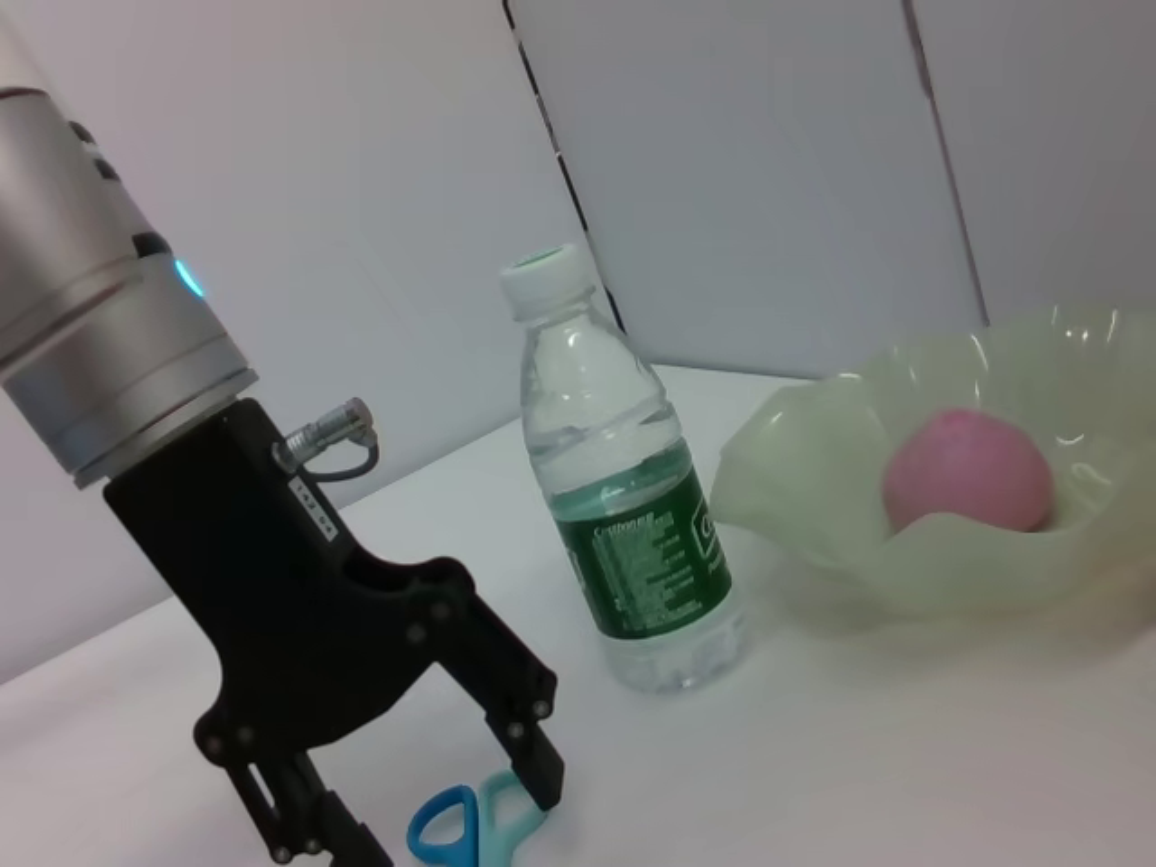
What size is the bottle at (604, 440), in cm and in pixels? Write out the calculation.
Real size ~ 17.9 cm
Opposite edges: (533, 257), (698, 683)
Size in the image = sqrt((698 - 533)**2 + (683 - 257)**2) = 457 px
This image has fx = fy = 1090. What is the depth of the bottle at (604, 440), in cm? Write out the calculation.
Depth = focal length * real size / size in the image = 1090 * 17.9 / 457 = 42.7 cm
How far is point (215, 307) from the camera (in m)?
0.793
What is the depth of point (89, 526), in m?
0.770
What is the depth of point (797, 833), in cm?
34.3
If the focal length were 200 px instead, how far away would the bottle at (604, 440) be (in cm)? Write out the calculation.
Depth = focal length * real size / size in the image = 200 * 17.9 / 457 = 7.8 cm
